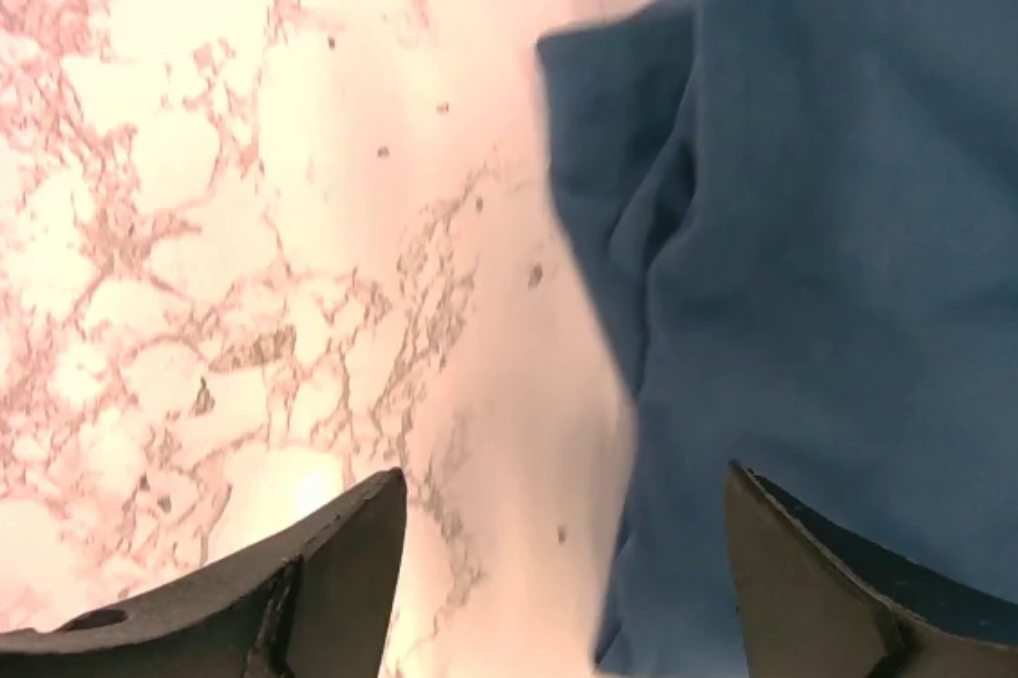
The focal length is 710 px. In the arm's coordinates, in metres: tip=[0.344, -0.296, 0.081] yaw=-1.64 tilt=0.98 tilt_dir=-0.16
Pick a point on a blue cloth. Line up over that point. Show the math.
Blue cloth: at (845, 183)
Going straight down, the gripper lands at: (536, 481)
Gap right in the picture ≈ 0.077 m
Gap up in the picture ≈ 0.077 m
Picture right, in the arm's axes = (cos(yaw), sin(yaw)) = (cos(-1.64), sin(-1.64)) = (-0.069, -0.998)
Picture up, in the arm's axes = (-sin(yaw), cos(yaw)) = (0.998, -0.069)
Move = gap right × picture right + gap up × picture up = 0.077 × (-0.069, -0.998) + 0.077 × (0.998, -0.069) = (0.072, -0.082) m
New position = tip + move = (0.344, -0.296) + (0.072, -0.082) = (0.416, -0.378) m
Distance to move = √(0.072² + (-0.082)²) = 0.109 m
Lined up before moving (within 0.02 m)? 0.109 ≥ 0.02, so no
